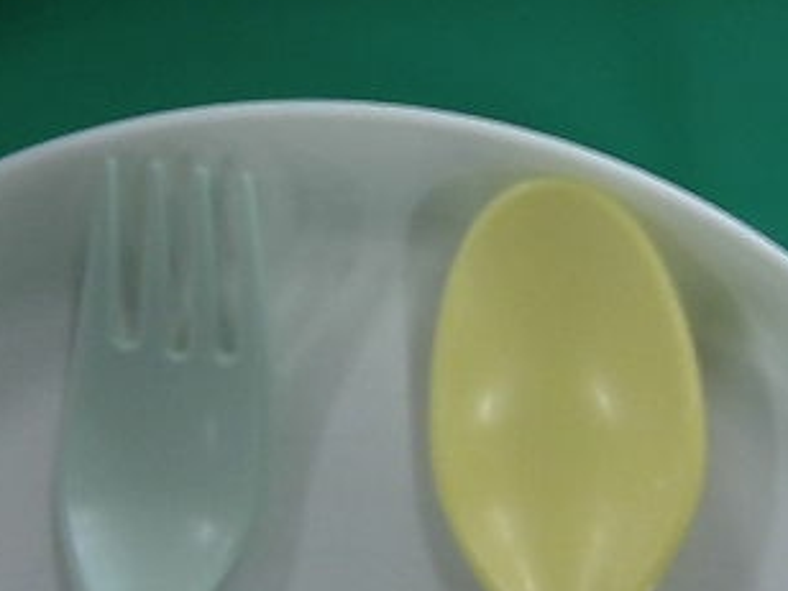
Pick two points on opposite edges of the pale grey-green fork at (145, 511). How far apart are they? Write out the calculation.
True size ≈ 2.4 cm
Opposite edges: (59, 503), (252, 521)
Size in pixels = √((252 - 59)² + (521 - 503)²) = 194 px
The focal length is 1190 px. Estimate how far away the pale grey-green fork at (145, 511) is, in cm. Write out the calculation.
Distance = focal length · true size / size in pixels = 1190 · 2.4 / 194 = 14.7 cm
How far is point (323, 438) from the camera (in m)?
0.150
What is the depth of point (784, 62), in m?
0.156
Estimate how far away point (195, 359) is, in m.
0.147
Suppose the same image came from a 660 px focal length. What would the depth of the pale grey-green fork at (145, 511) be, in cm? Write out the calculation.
Distance = focal length · true size / size in pixels = 660 · 2.4 / 194 = 8.2 cm
